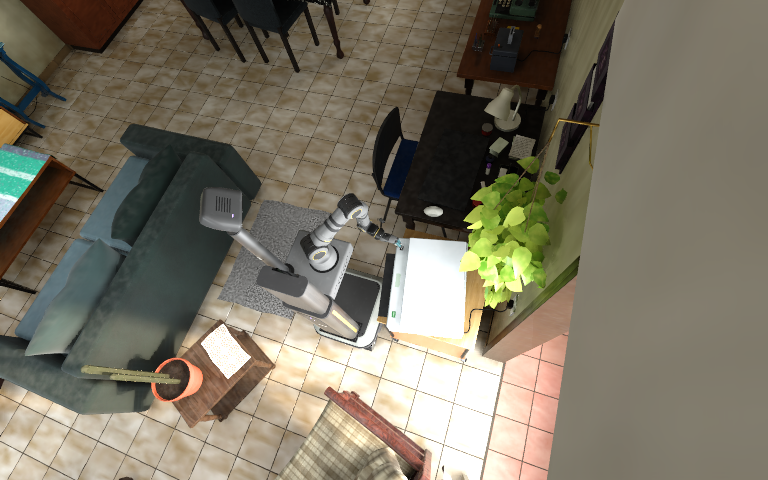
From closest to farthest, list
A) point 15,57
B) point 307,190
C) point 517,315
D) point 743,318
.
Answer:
1. point 743,318
2. point 517,315
3. point 307,190
4. point 15,57

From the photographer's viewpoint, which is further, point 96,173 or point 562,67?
point 96,173

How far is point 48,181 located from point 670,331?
4.145 meters

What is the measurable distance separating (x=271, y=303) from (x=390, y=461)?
144.8 cm

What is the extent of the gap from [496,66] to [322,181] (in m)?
1.569

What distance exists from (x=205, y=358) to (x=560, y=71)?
2761 mm

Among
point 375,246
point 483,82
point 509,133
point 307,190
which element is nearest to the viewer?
point 509,133

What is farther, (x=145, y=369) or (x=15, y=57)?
(x=15, y=57)

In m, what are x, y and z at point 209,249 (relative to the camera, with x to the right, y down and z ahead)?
(-1.265, 0.069, 2.702)

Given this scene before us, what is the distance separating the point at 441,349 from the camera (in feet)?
7.835

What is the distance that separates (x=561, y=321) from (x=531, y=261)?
22.8 cm

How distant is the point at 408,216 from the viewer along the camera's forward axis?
2.061 meters

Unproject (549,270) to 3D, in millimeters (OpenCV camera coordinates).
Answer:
(512, 94, 1154)

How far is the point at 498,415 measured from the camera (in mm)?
2299

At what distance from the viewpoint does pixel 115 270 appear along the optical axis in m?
2.230

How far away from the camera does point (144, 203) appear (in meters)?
2.337

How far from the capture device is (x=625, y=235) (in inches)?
11.64

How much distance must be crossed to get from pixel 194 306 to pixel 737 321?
2.996 meters

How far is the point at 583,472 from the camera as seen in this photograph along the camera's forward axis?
0.262 metres

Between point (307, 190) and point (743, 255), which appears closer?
point (743, 255)

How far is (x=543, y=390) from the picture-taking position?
2320 millimetres

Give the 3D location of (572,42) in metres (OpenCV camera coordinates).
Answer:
(1.027, -1.076, 2.032)

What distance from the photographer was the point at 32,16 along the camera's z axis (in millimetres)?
3830
